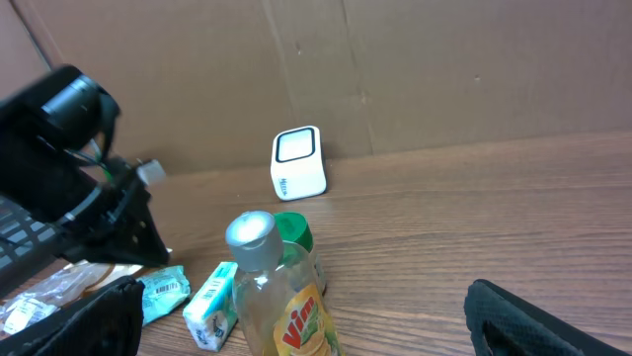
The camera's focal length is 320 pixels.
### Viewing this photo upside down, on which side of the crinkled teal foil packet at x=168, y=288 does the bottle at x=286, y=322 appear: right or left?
Left

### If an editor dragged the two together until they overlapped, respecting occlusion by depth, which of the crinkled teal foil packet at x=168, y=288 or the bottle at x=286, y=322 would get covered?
The crinkled teal foil packet

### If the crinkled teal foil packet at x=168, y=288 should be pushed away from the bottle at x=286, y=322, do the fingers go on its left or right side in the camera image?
Right

